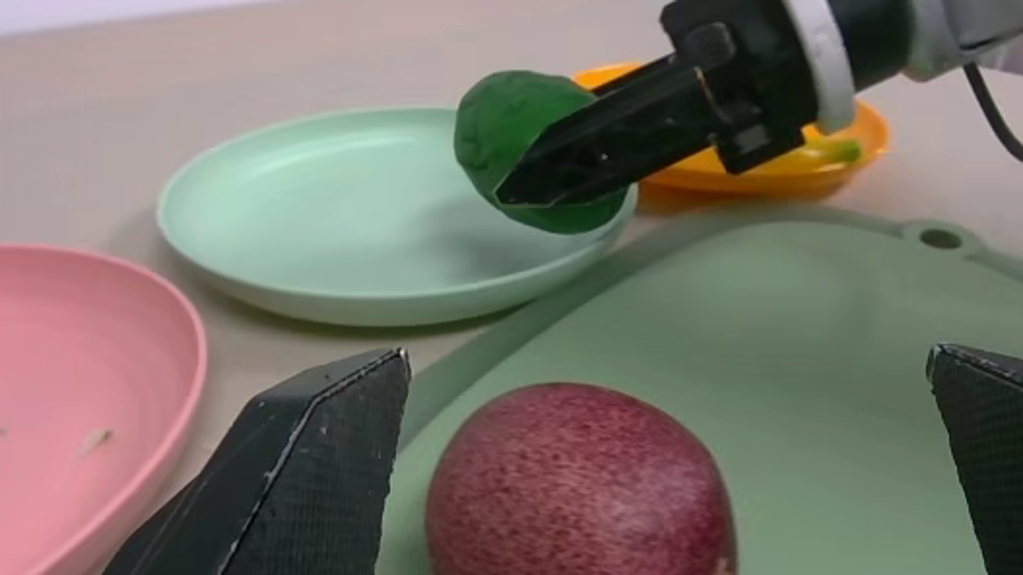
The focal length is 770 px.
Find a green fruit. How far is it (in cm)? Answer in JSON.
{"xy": [505, 113], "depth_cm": 27.2}
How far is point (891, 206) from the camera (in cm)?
38.2
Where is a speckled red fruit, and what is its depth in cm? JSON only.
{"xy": [583, 535], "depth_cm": 13.4}
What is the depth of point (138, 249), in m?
0.32
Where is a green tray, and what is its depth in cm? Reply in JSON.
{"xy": [781, 327], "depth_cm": 28.0}
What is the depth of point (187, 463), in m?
0.21
